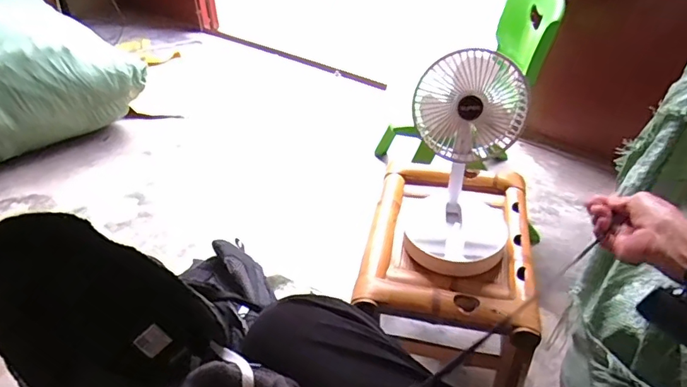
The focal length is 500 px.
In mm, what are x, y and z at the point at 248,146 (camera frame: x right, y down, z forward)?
(-302, -148, 1581)

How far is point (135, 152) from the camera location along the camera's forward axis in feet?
5.042

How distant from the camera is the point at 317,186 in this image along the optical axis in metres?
1.605

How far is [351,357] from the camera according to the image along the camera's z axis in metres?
0.411

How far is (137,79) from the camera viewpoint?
60.45 inches

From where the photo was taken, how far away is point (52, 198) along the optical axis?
134.6 centimetres

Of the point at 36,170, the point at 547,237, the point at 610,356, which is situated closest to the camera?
the point at 610,356

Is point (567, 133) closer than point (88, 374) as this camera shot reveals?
No

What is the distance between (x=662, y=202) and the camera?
0.526 m

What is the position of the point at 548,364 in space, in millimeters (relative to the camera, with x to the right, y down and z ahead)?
(379, 316, 925)

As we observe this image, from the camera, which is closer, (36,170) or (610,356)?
(610,356)

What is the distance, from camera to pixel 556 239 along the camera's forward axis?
124.9 cm

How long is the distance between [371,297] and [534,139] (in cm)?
105.4

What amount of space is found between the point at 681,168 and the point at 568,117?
2.814 ft

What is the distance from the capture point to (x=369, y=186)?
1610 mm

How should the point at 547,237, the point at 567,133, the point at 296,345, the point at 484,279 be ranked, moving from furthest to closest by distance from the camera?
the point at 567,133, the point at 547,237, the point at 484,279, the point at 296,345

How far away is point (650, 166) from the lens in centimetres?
71.9

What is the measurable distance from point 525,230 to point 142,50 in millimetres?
1968

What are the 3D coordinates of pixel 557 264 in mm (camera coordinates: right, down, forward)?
(509, 169, 1186)

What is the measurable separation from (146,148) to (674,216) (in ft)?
4.687

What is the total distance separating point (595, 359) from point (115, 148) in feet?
4.647

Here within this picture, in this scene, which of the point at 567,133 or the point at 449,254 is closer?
the point at 449,254

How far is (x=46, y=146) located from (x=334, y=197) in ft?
2.920
